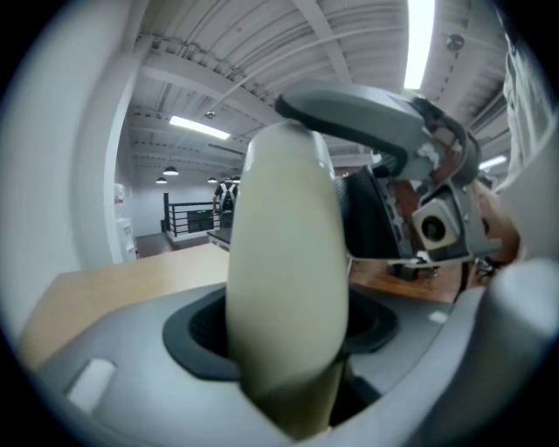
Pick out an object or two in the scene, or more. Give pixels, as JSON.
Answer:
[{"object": "cream plastic travel cup", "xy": [284, 228]}]

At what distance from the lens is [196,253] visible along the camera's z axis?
69.8 cm

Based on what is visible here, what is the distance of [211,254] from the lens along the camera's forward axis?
70.7 cm

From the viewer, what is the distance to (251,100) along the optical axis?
170.3 cm

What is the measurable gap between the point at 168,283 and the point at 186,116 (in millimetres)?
3305

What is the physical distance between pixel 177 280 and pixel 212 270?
0.529 ft

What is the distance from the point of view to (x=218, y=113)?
7.052 ft

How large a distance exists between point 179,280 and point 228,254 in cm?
31.6

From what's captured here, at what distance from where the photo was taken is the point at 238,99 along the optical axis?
152.3 cm

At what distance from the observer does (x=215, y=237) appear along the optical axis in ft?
3.46

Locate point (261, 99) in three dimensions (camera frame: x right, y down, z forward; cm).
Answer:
(-35.1, -216.2, 187.5)

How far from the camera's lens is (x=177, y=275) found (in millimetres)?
462

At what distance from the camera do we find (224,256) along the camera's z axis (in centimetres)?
69.7

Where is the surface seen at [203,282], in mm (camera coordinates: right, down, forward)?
(-307, 256, 449)

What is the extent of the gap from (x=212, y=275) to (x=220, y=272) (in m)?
0.04
